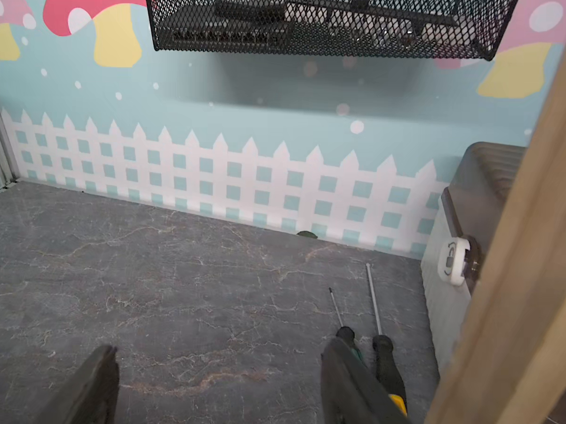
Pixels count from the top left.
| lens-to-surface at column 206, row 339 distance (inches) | 16.8 |
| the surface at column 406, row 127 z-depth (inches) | 22.3 |
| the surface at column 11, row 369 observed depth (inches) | 13.5 |
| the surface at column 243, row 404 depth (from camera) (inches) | 14.7 |
